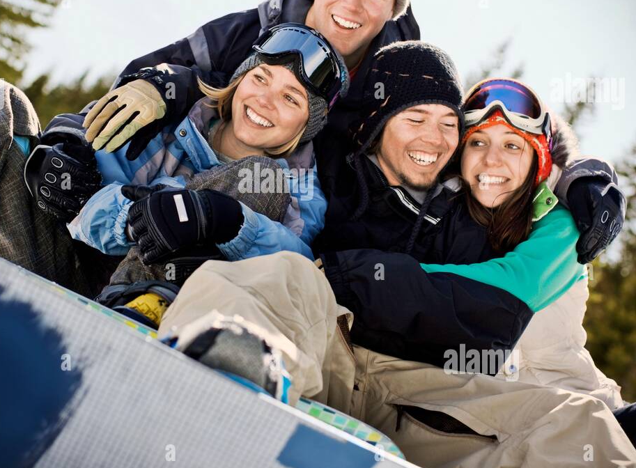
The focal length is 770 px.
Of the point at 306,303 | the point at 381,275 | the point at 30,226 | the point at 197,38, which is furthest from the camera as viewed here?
the point at 197,38

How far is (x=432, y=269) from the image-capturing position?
117 inches

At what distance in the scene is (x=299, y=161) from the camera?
353 centimetres

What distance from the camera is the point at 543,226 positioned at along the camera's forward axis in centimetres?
340

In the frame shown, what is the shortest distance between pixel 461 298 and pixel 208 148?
1232mm

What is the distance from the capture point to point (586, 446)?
2.39 metres

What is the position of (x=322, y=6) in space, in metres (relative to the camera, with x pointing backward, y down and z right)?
(-4.06, -1.20, 0.02)

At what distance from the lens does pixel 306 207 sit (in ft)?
10.8

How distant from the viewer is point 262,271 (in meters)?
2.22

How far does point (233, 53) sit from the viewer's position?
4.01 metres

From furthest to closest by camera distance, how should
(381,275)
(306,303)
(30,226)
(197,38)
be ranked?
(197,38) > (30,226) > (381,275) > (306,303)

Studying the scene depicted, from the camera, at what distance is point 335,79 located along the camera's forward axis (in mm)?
3505

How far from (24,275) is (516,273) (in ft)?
6.42

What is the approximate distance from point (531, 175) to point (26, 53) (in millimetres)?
18015

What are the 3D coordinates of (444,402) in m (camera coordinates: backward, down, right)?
(-2.75, 0.59, 0.44)

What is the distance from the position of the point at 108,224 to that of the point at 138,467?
1.34 m

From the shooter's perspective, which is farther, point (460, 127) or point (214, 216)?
point (460, 127)

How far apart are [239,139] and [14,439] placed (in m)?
1.94

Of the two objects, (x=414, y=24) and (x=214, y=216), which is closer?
(x=214, y=216)

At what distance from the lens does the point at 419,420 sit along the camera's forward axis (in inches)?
107

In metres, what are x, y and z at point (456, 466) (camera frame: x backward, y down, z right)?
(-2.51, 0.74, 0.44)

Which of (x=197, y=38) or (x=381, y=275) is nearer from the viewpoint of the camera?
(x=381, y=275)

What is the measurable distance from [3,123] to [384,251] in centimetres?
165
